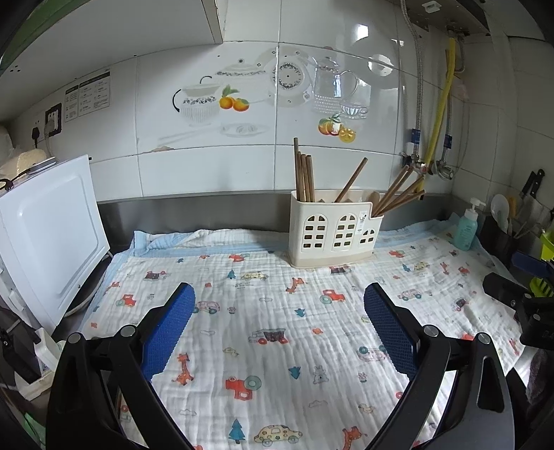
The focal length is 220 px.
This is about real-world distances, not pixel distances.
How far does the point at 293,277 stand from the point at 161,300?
247 mm

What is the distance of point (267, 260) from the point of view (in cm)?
45.1

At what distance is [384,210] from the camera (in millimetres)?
404

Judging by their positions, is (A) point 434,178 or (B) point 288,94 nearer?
(B) point 288,94

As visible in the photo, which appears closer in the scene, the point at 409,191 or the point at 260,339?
the point at 260,339

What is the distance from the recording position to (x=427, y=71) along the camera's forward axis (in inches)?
16.12

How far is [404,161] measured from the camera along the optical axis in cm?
52.4

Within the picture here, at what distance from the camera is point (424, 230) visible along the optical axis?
1.917 feet

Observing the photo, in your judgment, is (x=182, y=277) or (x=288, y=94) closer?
(x=182, y=277)

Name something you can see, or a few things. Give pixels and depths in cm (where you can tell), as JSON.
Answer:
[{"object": "white cloth", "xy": [277, 313], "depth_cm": 32.3}, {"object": "cream utensil holder", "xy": [336, 229], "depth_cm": 39.9}, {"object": "white appliance", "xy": [46, 236]}]

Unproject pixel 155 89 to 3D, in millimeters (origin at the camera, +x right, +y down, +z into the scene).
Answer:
(-271, -300, 362)

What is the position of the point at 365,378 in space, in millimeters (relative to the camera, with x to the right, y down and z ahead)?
(113, 199, 213)

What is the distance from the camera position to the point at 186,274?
0.394 meters

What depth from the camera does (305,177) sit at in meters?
0.325

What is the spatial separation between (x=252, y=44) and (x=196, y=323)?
55.1 cm

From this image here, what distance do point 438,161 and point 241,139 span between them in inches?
22.80

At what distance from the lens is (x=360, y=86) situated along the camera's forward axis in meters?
0.427

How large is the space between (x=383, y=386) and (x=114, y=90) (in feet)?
2.466
